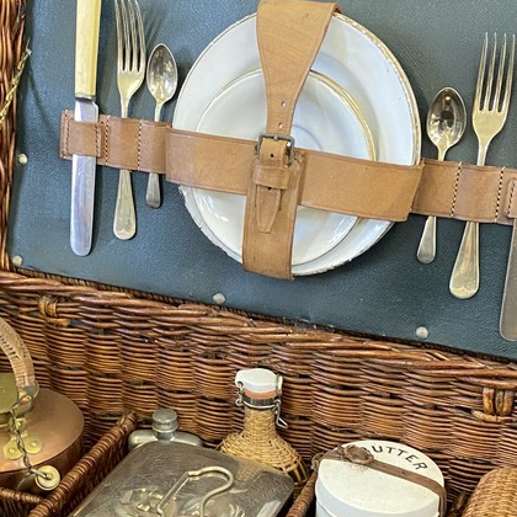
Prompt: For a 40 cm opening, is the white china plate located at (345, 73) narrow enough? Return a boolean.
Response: True

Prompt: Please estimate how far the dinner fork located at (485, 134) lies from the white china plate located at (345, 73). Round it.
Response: About 11 cm

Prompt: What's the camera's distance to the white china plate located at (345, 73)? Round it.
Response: About 102 cm

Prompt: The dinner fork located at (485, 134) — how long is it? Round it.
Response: About 18 cm

